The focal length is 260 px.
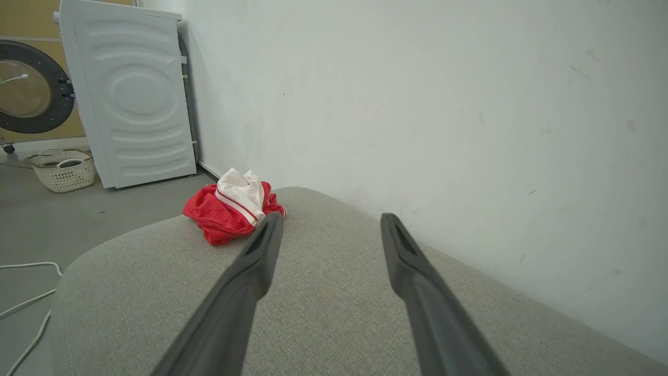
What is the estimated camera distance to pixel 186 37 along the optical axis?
1.44m

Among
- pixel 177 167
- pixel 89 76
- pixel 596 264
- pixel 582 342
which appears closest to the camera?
pixel 582 342

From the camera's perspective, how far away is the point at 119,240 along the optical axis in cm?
44.5

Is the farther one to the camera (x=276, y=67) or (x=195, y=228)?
(x=276, y=67)

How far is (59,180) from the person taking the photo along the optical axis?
52.63 inches

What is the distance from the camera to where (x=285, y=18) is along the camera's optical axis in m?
0.80

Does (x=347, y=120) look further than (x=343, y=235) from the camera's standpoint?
Yes

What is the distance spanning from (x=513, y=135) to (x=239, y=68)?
1.04 metres

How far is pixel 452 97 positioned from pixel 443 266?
31.9 cm

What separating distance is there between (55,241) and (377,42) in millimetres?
1438

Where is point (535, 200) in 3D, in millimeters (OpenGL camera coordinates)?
(353, -25, -439)

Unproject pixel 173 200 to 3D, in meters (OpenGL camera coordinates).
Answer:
(-0.867, -0.080, -1.402)

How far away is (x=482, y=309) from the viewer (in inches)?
13.06

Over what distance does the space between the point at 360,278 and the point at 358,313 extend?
6.0cm

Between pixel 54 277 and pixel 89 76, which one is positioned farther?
pixel 89 76

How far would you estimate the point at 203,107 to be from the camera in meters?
1.49

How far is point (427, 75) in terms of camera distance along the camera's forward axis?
0.53 meters

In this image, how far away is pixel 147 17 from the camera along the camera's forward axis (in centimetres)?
121.4

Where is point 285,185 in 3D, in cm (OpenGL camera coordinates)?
(-18.8, 0.0, -103.5)

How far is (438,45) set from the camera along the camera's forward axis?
49.6 centimetres

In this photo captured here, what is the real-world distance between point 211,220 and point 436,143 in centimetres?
45.9

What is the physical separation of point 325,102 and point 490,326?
2.133 ft

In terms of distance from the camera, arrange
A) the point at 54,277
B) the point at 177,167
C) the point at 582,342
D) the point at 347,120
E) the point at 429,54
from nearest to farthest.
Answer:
the point at 582,342 < the point at 429,54 < the point at 347,120 < the point at 54,277 < the point at 177,167
